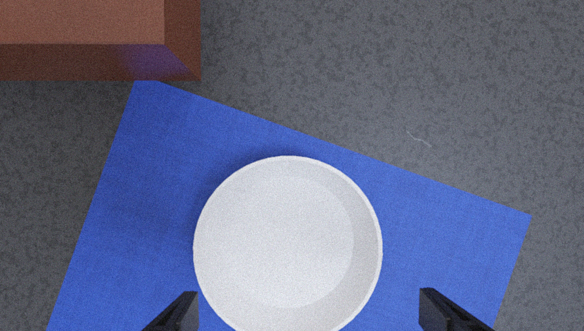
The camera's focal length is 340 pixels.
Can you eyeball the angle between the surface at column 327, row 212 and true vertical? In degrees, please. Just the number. 90
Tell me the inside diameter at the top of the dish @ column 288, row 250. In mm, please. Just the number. 103
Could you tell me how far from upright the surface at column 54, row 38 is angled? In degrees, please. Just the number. 88
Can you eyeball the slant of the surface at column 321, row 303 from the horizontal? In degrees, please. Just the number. 58
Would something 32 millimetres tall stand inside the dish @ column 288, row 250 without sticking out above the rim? No.
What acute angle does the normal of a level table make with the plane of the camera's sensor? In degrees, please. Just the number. 88
